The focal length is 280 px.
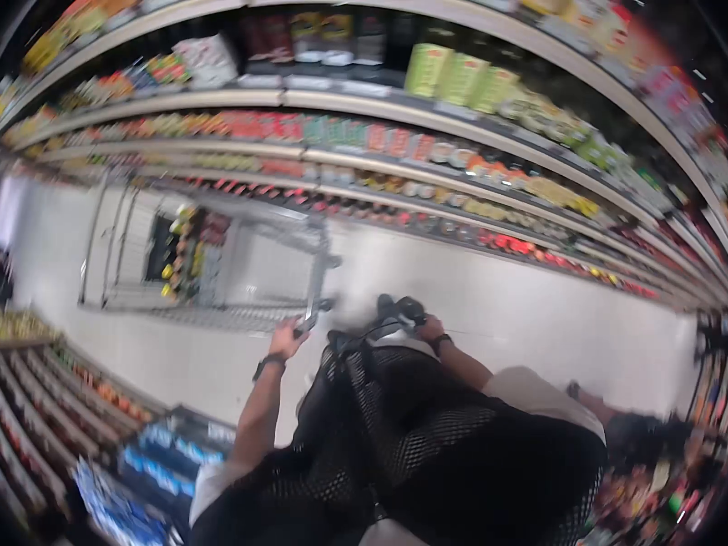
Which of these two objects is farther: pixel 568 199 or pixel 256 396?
pixel 568 199

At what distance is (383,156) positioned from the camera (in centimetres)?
79.7

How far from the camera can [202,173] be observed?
1165 mm

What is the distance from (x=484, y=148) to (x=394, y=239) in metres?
0.88

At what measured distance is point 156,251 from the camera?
2.710ft

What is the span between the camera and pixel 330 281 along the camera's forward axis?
62.00 inches

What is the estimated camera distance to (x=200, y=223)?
3.031 feet

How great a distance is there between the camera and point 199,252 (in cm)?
94.2

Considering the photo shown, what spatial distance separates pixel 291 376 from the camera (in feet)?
4.62

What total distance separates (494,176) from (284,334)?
77.5 centimetres

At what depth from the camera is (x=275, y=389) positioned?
0.53 meters

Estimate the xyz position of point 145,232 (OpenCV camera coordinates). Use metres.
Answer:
(-0.786, -0.140, 0.775)

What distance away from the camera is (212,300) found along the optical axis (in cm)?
106.0

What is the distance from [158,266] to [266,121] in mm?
646

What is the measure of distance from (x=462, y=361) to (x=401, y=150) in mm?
584

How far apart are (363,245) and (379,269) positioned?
0.17 m

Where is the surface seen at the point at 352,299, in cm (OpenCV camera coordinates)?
(-6.3, 15.2, 159.5)

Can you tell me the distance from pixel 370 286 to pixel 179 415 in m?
1.46

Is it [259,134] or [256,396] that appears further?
[259,134]

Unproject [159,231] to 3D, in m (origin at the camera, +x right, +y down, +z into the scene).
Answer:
(-0.753, -0.151, 0.824)
